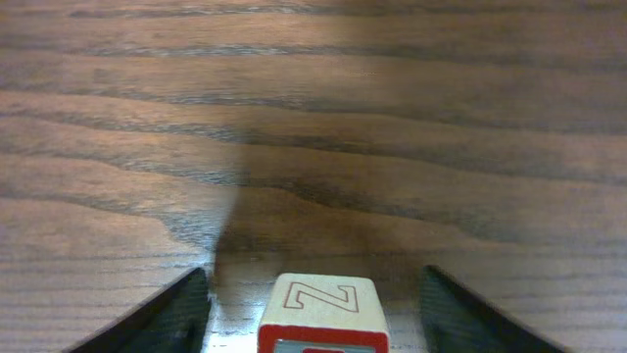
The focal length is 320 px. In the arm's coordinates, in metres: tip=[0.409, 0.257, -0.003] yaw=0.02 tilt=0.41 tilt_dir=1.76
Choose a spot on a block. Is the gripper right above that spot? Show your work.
Block: at (323, 318)
Going straight down, the gripper lands at: (309, 292)
Offset right in the image ~ 0.005 m
Offset up in the image ~ 0.002 m
Image right, in the arm's axes = (cos(yaw), sin(yaw)) = (cos(0.02), sin(0.02)) = (1.000, 0.020)
Image up, in the arm's axes = (-sin(yaw), cos(yaw)) = (-0.020, 1.000)
Move = offset right * image right + offset up * image up = 0.005 * (1.000, 0.020) + 0.002 * (-0.020, 1.000) = (0.005, 0.002) m
New position = tip + move = (0.409, 0.257) + (0.005, 0.002) = (0.414, 0.259) m
Distance to move = sqrt(0.005**2 + 0.002**2) = 0.005 m
Lined up (within 0.02 m)? 0.005 < 0.02, so yes
